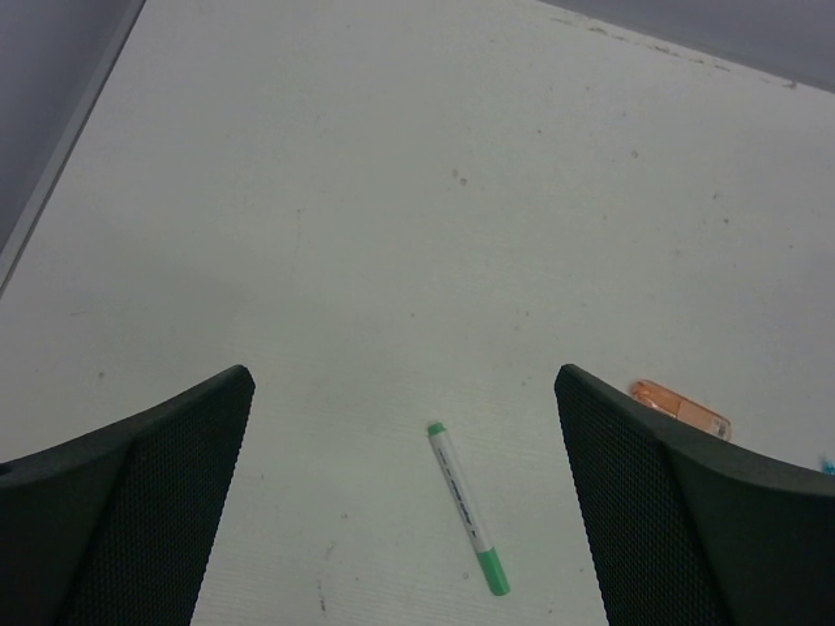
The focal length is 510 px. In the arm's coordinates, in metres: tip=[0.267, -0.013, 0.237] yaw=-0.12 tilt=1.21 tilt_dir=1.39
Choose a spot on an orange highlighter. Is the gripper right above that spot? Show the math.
Orange highlighter: pixel (647, 391)
Going straight down, the gripper lands at: (354, 464)
Gap right in the image ≈ 0.229 m
Gap up in the image ≈ 0.058 m
Image right, in the arm's axes = (cos(yaw), sin(yaw)) = (cos(-0.12), sin(-0.12)) = (0.993, -0.120)
Image up, in the arm's axes = (-sin(yaw), cos(yaw)) = (0.120, 0.993)
Move = gap right × image right + gap up × image up = 0.229 × (0.993, -0.120) + 0.058 × (0.120, 0.993) = (0.234, 0.030) m
Target = tip + move = (0.267, -0.013) + (0.234, 0.030) = (0.501, 0.017) m
Distance to move = √(0.234² + 0.030²) = 0.236 m
Lined up (within 0.02 m)? 0.236 ≥ 0.02, so no
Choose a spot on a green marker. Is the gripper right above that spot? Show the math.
Green marker: pixel (439, 437)
Going straight down, the gripper lands at: (354, 464)
Gap right in the image ≈ 0.059 m
Gap up in the image ≈ 0.019 m
Image right, in the arm's axes = (cos(yaw), sin(yaw)) = (cos(-0.12), sin(-0.12)) = (0.993, -0.120)
Image up, in the arm's axes = (-sin(yaw), cos(yaw)) = (0.120, 0.993)
Move = gap right × image right + gap up × image up = 0.059 × (0.993, -0.120) + 0.019 × (0.120, 0.993) = (0.061, 0.012) m
Target = tip + move = (0.267, -0.013) + (0.061, 0.012) = (0.328, -0.001) m
Distance to move = √(0.061² + 0.012²) = 0.062 m
Lined up (within 0.02 m)? 0.062 ≥ 0.02, so no
